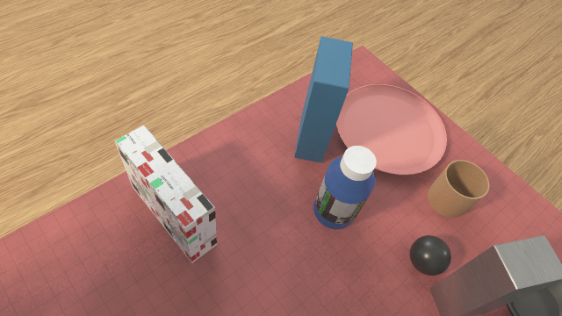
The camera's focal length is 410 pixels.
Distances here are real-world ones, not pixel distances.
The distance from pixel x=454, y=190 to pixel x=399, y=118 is 140 millimetres.
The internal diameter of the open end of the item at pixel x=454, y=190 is 45 millimetres.
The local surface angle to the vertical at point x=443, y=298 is 0°.
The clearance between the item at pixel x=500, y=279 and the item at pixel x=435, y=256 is 8 millimetres.
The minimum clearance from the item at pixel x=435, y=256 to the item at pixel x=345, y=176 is 62 millimetres.
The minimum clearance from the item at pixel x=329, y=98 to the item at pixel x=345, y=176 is 37 millimetres.
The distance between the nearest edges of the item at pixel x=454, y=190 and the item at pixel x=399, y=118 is 16 millimetres.
